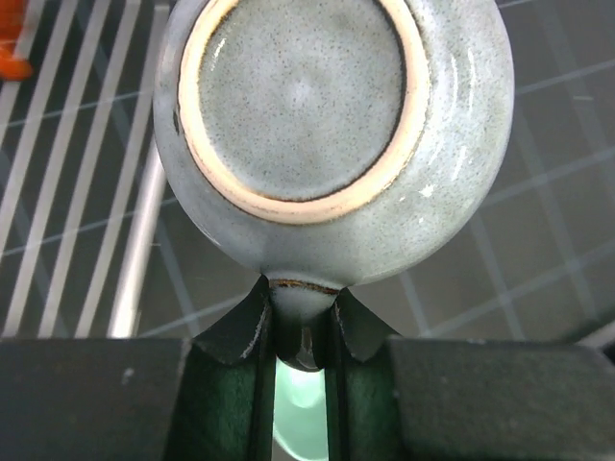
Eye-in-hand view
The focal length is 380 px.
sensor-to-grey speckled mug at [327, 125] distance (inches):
3.1
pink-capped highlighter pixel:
No pink-capped highlighter in view.
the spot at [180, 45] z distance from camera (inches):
3.6
